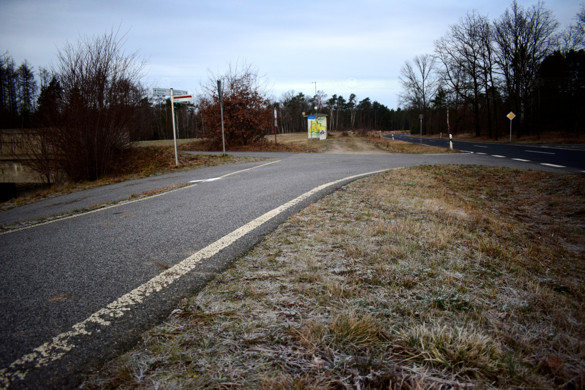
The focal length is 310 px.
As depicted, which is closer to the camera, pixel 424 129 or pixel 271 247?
pixel 271 247

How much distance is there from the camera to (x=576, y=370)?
132 centimetres

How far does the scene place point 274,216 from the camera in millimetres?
4086

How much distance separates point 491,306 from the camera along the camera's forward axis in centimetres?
187

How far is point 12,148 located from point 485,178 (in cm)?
1882

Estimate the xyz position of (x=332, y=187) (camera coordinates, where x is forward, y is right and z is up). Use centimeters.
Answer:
(630, 82, 15)

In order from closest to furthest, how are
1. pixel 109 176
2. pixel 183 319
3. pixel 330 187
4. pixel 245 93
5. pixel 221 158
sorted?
1. pixel 183 319
2. pixel 330 187
3. pixel 109 176
4. pixel 221 158
5. pixel 245 93

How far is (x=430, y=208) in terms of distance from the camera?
4566 mm

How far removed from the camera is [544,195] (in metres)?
6.88

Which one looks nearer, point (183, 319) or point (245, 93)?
point (183, 319)

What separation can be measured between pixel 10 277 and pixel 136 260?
0.92 metres

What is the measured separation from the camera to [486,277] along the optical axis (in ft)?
7.54

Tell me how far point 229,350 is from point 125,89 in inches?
504

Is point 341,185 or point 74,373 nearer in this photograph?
point 74,373

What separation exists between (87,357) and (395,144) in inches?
1053

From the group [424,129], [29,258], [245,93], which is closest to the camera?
[29,258]

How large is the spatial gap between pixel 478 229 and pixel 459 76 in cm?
4733

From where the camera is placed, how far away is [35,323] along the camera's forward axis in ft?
5.94

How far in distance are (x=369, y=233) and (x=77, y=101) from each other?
1153cm

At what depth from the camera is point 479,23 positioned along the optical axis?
35500 mm

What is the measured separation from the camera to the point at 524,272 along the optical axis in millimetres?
2402

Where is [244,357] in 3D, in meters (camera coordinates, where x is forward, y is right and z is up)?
(1.47, -0.23, -0.78)

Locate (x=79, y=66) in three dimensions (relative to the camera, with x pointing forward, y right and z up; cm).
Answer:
(1052, -736, 444)
